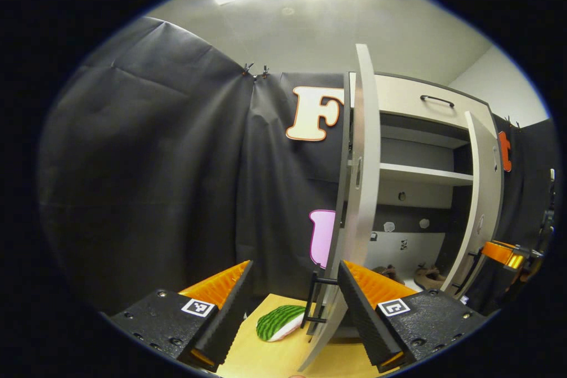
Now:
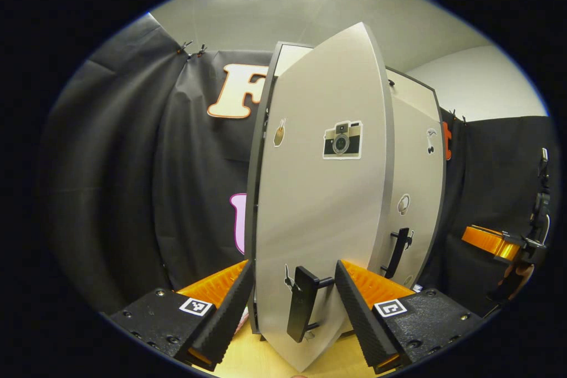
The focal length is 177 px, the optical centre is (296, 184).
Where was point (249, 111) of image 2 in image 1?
[324, 133]
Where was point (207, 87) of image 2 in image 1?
[280, 110]
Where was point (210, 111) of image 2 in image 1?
[288, 133]
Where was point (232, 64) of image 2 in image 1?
[300, 86]
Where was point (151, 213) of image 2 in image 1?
[232, 224]
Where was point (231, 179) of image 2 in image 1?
[311, 196]
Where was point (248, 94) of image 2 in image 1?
[322, 117]
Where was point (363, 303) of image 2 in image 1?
on the gripper
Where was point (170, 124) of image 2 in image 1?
[251, 146]
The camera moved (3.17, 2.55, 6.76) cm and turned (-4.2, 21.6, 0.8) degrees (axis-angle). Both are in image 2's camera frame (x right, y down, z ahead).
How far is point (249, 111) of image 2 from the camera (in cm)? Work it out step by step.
Match in image 1: (324, 133)
Lens distortion: too large to triangulate
Depth by eye ≈ 57.9 cm
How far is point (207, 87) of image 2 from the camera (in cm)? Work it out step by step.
Match in image 1: (280, 110)
Lens distortion: too large to triangulate
Depth by eye ≈ 54.2 cm
